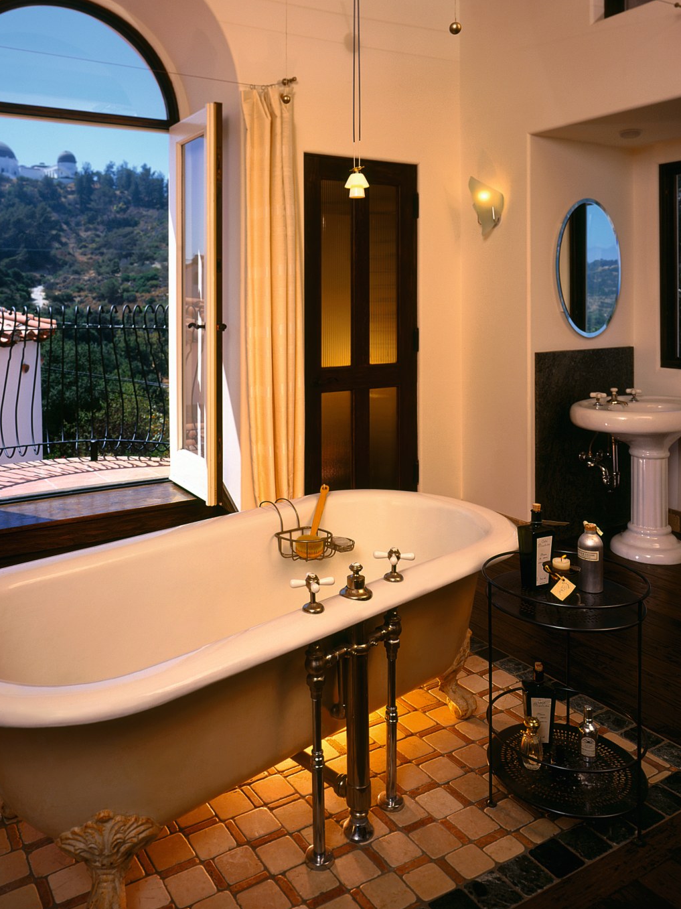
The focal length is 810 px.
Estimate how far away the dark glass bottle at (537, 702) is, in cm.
237.1
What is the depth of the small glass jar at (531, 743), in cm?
238.7
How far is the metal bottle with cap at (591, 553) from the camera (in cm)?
229.5
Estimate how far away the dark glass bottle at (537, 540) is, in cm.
232.2
